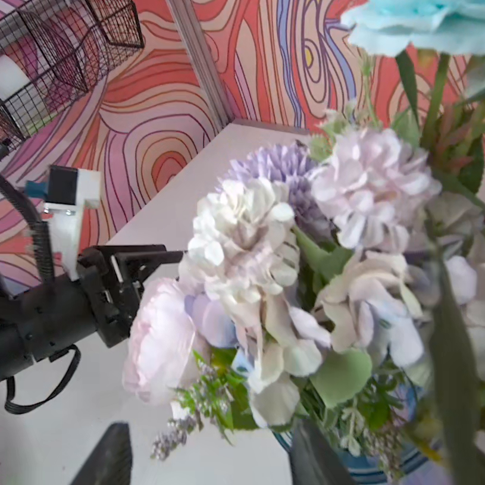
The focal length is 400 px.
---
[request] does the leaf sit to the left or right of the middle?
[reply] Right.
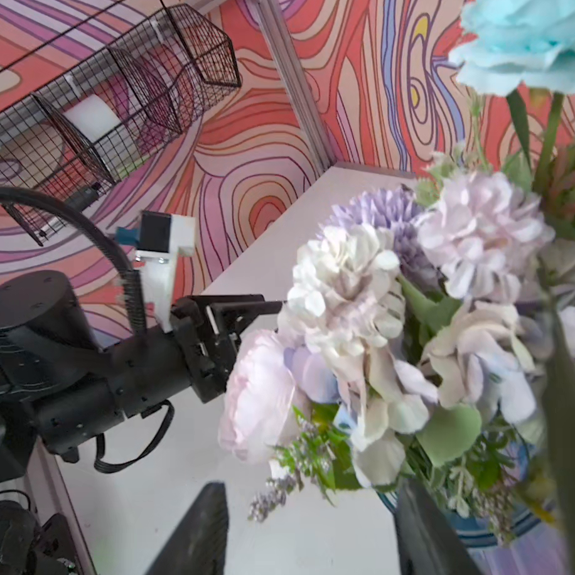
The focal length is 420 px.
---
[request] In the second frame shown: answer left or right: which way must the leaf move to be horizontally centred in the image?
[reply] Left.
